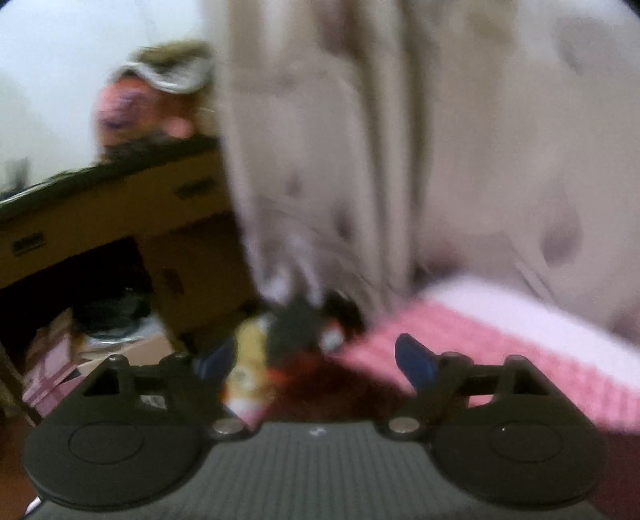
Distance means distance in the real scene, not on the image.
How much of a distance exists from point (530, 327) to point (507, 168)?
18.1 centimetres

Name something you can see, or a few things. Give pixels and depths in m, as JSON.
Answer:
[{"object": "curtain", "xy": [400, 140], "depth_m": 0.313}, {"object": "brown furniture", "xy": [119, 208], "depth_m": 0.537}]

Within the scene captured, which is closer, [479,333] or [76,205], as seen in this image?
[479,333]

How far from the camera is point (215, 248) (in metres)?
0.68

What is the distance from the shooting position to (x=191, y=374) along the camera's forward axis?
8.2cm

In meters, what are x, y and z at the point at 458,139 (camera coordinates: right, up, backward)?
(0.154, 0.138, -0.278)

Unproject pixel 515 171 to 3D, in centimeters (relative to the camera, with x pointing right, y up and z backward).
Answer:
(22.2, 10.5, -26.8)

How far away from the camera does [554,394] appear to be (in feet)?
0.20

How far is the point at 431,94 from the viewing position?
0.26 meters

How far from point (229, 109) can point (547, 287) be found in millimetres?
649

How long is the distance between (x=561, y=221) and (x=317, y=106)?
377mm

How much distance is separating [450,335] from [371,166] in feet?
0.74

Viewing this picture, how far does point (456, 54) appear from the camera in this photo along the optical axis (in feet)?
0.73

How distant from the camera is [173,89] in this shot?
0.54 metres

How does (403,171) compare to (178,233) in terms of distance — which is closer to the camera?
(403,171)

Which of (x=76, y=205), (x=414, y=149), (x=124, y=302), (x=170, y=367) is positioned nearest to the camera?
(x=170, y=367)

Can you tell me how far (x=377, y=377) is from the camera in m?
0.24

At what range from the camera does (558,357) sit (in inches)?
8.71
